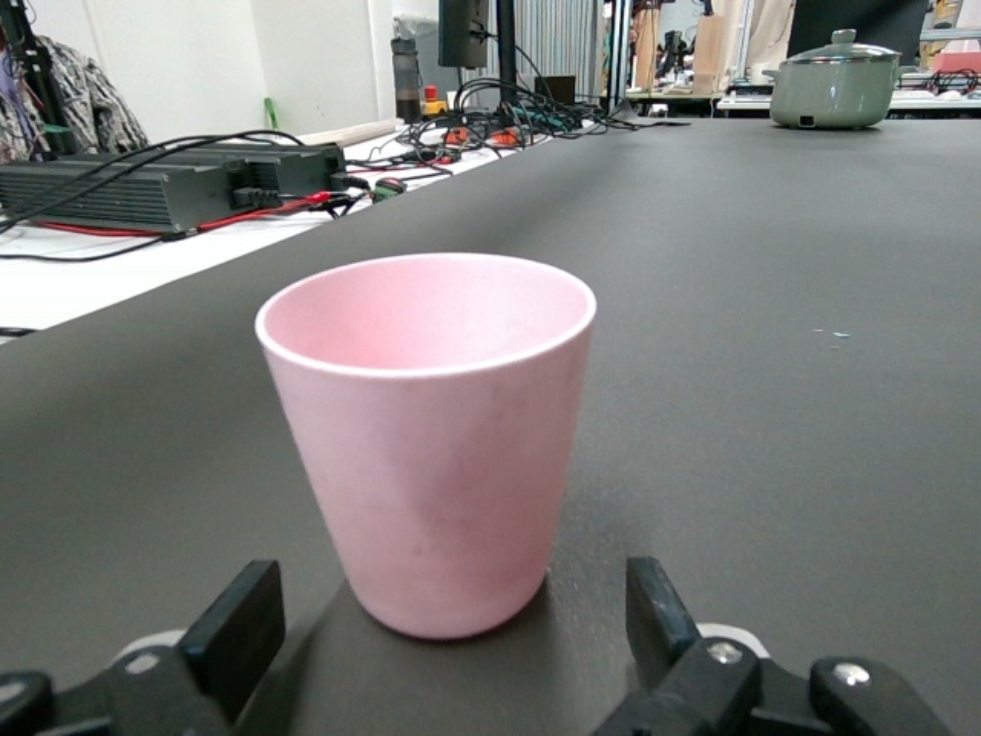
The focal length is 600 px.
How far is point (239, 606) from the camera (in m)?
0.129
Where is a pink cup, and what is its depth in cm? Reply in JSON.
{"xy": [426, 371], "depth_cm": 10.3}
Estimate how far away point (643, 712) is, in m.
0.085
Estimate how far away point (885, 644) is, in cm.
14.6
